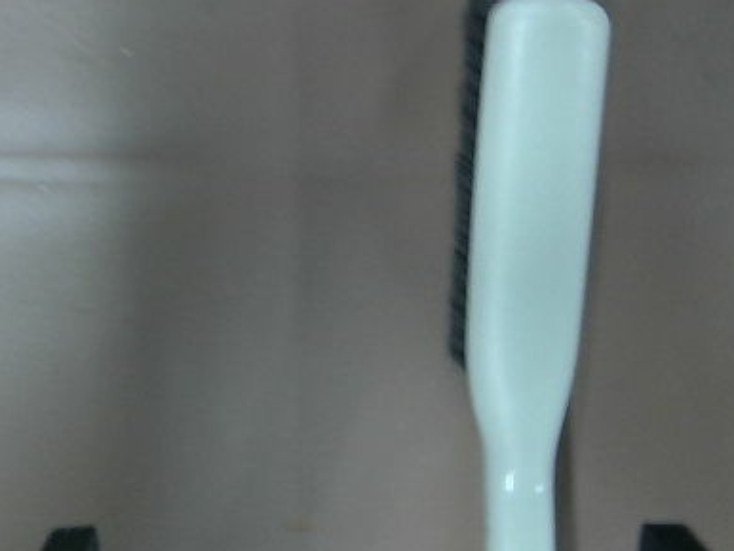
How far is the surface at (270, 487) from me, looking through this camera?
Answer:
about 374 millimetres
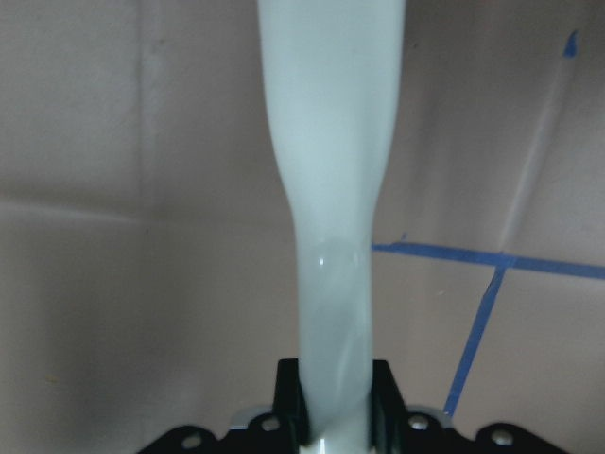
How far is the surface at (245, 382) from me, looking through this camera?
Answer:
about 343 millimetres
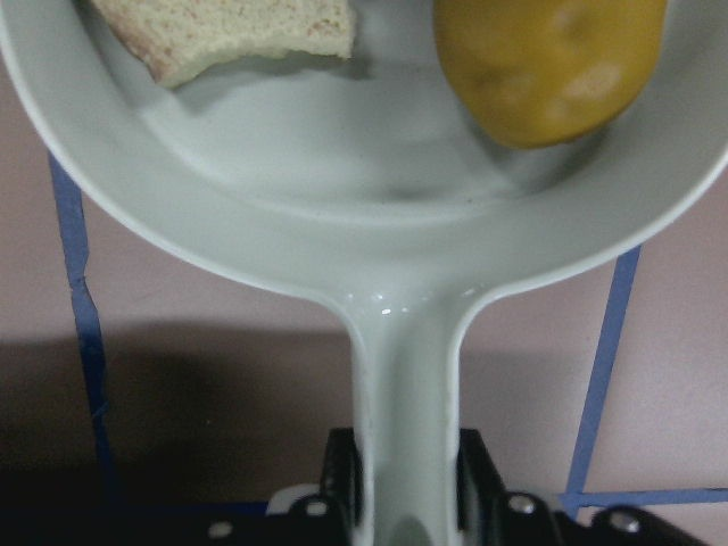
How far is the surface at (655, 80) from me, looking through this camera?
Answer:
about 179 millimetres
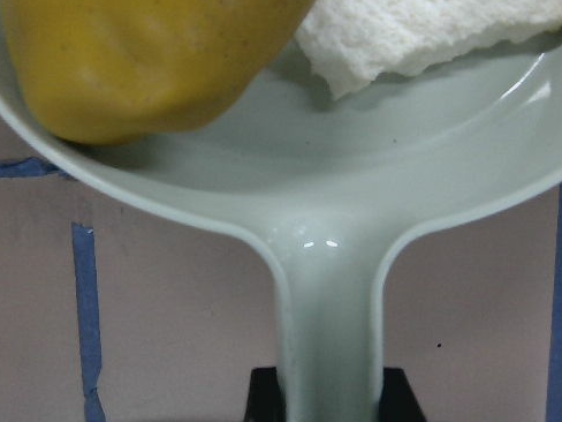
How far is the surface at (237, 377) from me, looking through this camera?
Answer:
about 270 millimetres
